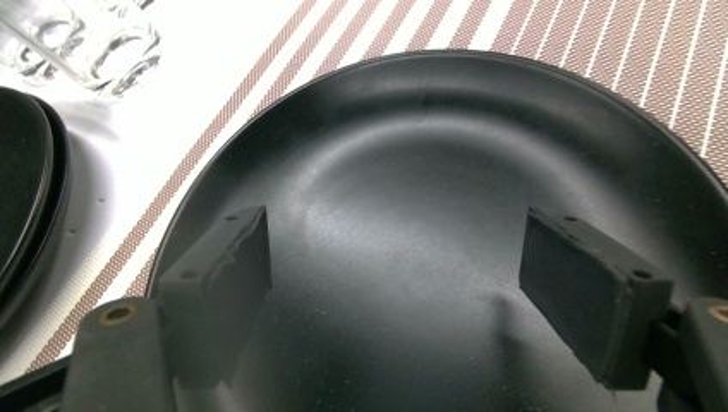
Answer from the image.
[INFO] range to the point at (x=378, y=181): 0.17 m
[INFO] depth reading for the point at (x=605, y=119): 0.14 m
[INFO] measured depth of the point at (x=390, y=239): 0.16 m
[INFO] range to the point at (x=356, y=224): 0.17 m
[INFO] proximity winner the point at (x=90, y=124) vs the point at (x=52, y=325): the point at (x=52, y=325)
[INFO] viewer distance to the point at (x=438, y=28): 0.22 m
